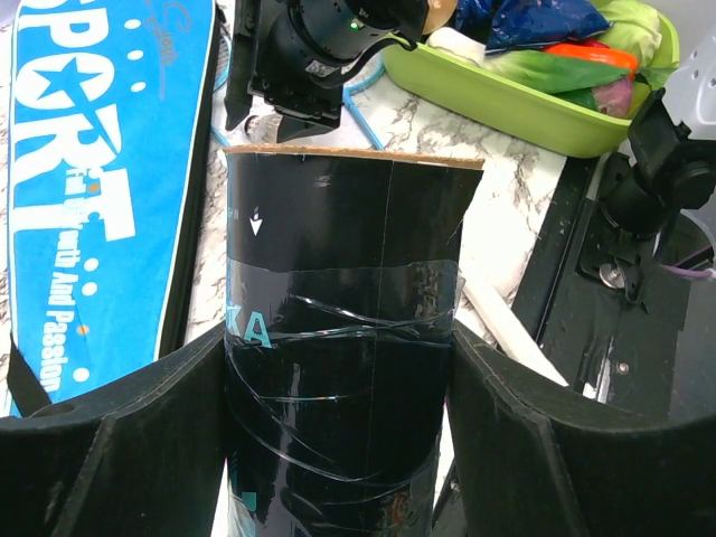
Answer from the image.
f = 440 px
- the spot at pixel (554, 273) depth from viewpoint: 45.0 centimeters
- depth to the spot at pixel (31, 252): 38.1 centimeters
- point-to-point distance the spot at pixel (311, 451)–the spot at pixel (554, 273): 40.8 centimeters
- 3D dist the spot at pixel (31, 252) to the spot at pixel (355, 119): 36.1 centimeters
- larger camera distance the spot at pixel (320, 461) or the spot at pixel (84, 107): The spot at pixel (84, 107)
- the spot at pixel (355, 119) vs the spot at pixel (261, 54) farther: The spot at pixel (355, 119)
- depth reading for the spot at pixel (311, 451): 10.3 centimeters
